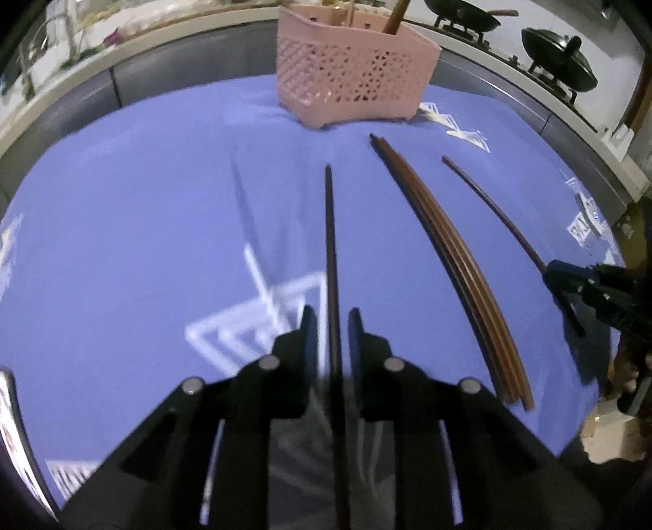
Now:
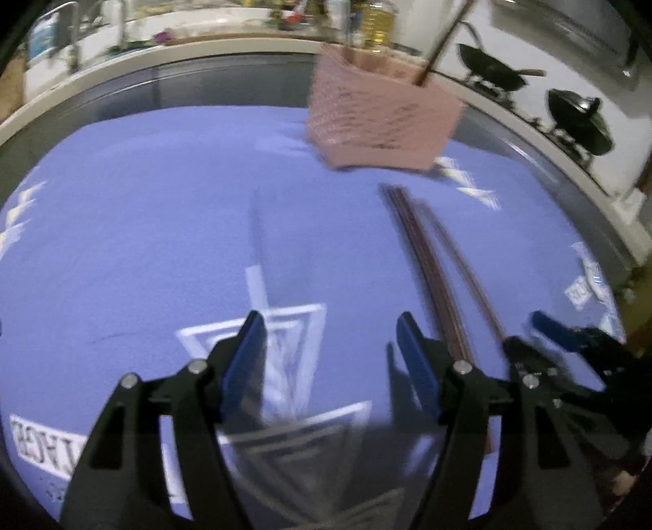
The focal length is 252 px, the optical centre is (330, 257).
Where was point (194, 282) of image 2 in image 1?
[190, 276]
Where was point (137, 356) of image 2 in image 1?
[149, 368]
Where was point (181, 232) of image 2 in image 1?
[166, 228]
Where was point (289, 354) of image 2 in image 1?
hidden
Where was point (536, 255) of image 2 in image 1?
[533, 193]
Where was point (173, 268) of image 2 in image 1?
[165, 266]
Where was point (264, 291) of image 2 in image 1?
[260, 271]
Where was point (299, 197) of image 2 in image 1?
[282, 164]
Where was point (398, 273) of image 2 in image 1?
[398, 227]
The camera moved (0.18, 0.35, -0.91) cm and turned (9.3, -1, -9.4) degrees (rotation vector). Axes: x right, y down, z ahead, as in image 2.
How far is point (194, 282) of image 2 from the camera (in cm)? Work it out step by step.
Same point in image 1: (190, 276)
Lens distortion: too large to triangulate
Estimated depth ≈ 13.7 cm
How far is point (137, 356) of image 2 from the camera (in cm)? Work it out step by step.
Same point in image 1: (149, 368)
Lens distortion: too large to triangulate
Estimated depth ≈ 10.0 cm
